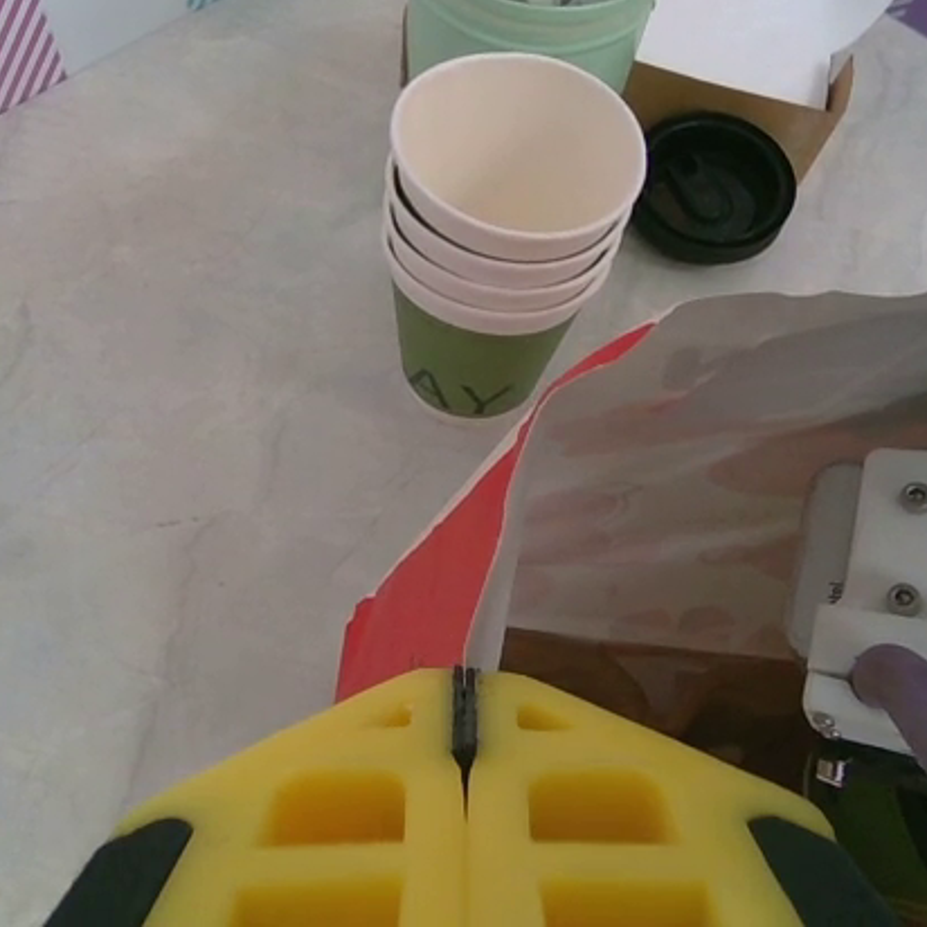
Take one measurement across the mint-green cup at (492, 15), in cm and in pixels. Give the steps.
Physical size ≈ 9.9 cm
Opposite edges: (411, 1), (639, 41)
Size in pixels = √((639 − 411)² + (41 − 1)²) = 231 px
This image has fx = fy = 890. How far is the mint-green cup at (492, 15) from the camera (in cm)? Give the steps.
Distance = focal length × physical size ÷ size in pixels = 890 × 9.9 ÷ 231 = 38.1 cm
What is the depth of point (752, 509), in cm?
18.6
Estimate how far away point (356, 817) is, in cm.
7.3
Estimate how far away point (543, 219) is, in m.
0.356
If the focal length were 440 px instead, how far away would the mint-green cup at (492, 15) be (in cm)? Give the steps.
Distance = focal length × physical size ÷ size in pixels = 440 × 9.9 ÷ 231 = 18.9 cm
